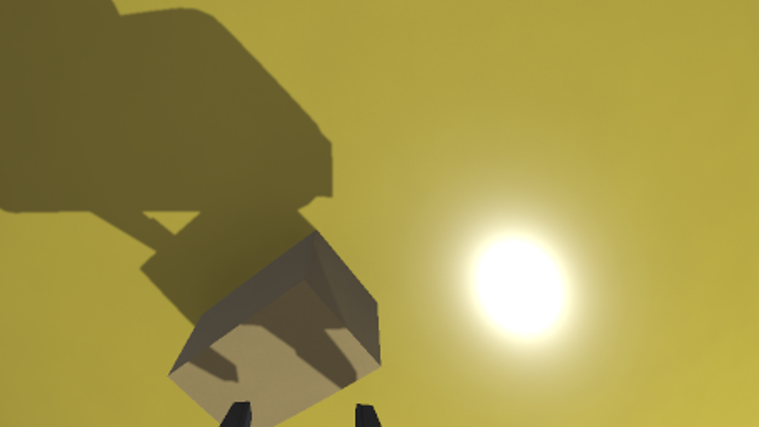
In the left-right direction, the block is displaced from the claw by 5 millimeters left.
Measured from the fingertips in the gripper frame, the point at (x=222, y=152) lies 27 millimeters left, 60 millimeters up and 50 millimeters forward.
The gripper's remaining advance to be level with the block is 10 millimeters.
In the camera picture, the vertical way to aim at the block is up.
